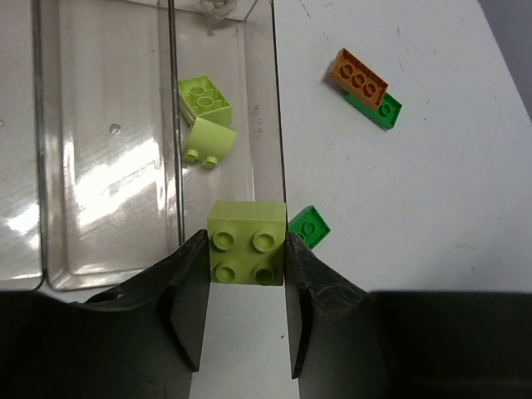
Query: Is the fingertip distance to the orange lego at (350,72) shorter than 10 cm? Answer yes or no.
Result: No
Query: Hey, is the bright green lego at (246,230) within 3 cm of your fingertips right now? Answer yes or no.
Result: Yes
